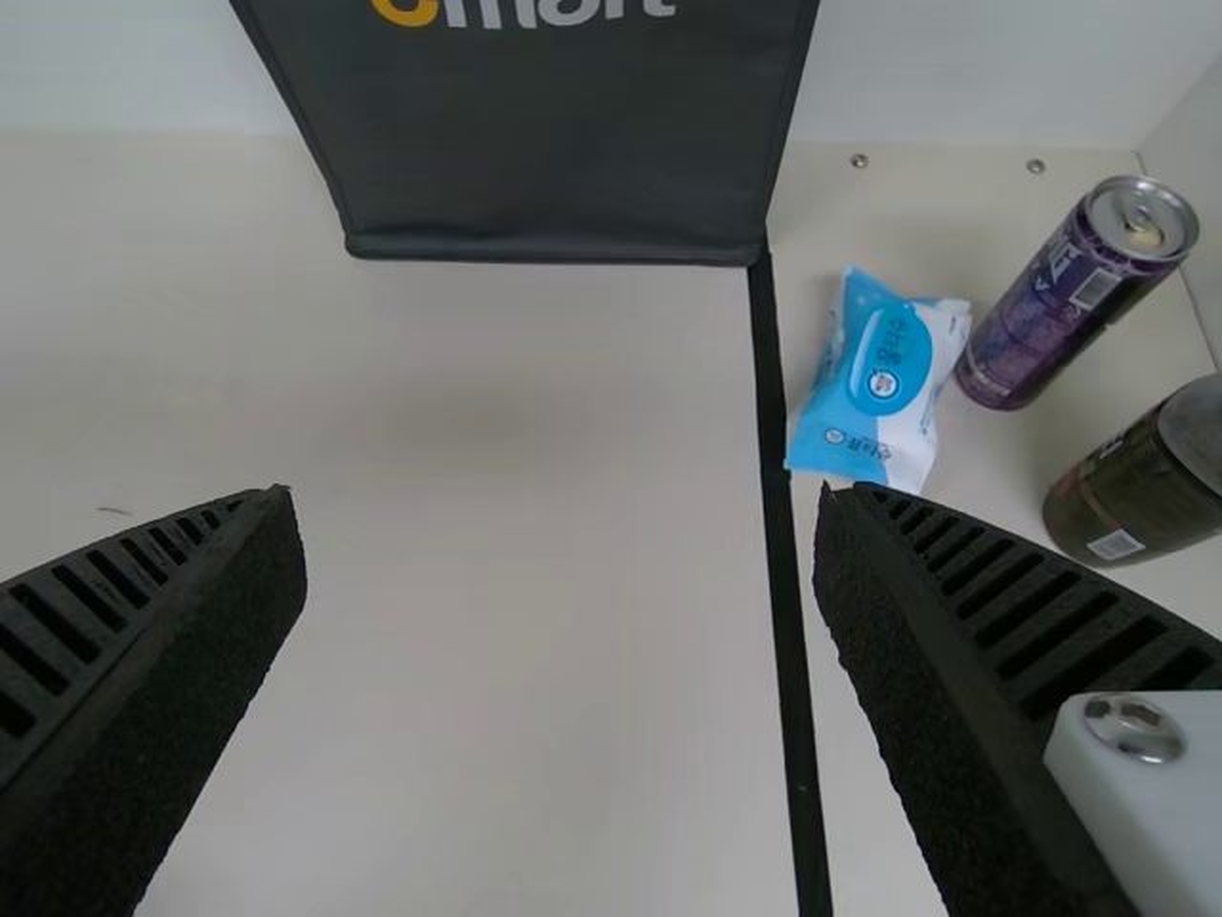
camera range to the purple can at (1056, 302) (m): 0.41
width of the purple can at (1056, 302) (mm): 54
